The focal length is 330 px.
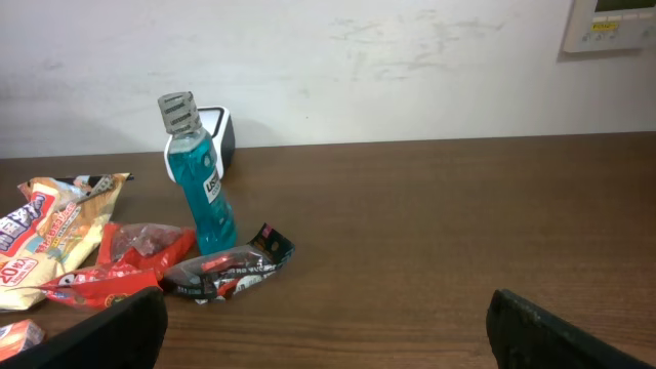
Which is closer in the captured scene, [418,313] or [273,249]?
[418,313]

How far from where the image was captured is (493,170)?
0.493m

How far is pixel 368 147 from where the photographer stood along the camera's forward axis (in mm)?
604

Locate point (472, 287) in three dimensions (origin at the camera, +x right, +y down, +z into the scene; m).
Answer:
(0.137, 0.097, 0.308)

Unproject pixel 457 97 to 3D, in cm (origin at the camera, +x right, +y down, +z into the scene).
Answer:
(22.8, -14.7, 57.0)

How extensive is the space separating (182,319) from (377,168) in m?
0.344

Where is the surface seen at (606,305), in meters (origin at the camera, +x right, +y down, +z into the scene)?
(0.238, 0.104, 0.279)

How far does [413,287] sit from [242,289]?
165mm

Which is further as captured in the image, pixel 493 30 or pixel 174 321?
pixel 493 30

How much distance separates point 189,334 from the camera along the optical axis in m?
0.287

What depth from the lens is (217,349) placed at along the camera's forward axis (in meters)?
0.272

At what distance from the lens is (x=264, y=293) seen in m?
0.321

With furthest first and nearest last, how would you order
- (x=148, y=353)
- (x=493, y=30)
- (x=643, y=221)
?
(x=493, y=30), (x=643, y=221), (x=148, y=353)

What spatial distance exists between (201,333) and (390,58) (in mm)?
475

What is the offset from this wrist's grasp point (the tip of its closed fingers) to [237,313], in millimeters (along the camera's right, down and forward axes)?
(-80, 84, 208)

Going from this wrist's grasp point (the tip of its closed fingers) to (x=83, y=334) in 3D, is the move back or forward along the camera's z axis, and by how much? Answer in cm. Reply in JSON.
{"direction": "back", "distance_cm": 3.0}

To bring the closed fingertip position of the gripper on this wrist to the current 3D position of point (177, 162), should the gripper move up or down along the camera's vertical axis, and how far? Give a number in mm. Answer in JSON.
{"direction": "up", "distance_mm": 54}

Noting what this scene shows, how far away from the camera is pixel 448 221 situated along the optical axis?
0.395 meters

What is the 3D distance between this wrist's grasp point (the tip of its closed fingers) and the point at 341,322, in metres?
0.209

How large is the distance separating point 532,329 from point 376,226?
327 millimetres

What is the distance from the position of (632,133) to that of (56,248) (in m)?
0.867

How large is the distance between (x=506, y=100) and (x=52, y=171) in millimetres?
834

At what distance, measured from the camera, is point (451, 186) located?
18.29 inches

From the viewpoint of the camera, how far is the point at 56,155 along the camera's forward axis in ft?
2.275

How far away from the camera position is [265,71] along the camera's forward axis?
1.878 ft

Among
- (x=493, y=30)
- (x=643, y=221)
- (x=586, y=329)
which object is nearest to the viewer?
(x=586, y=329)

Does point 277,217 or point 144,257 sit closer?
point 144,257
